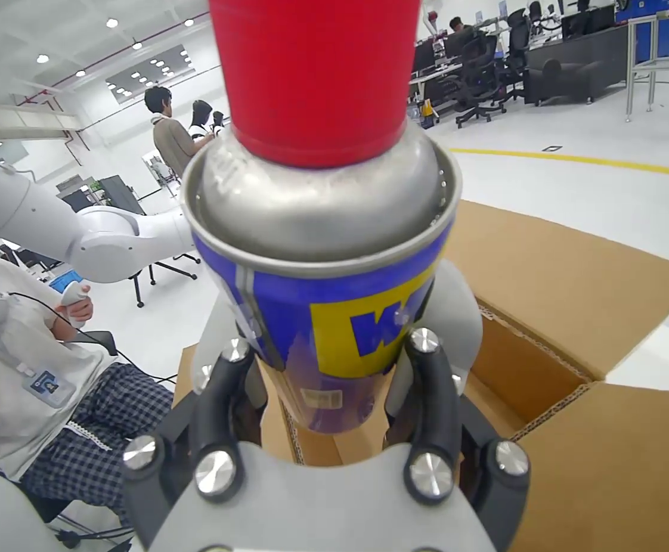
Please compare pixel (472, 325) and pixel (151, 343) and say which is nearer to the camera.
Pixel (472, 325)
Give the depth of pixel (123, 265) relative to the camera.
465 mm
What's the distance from my viewpoint to pixel (364, 479)?
57 mm
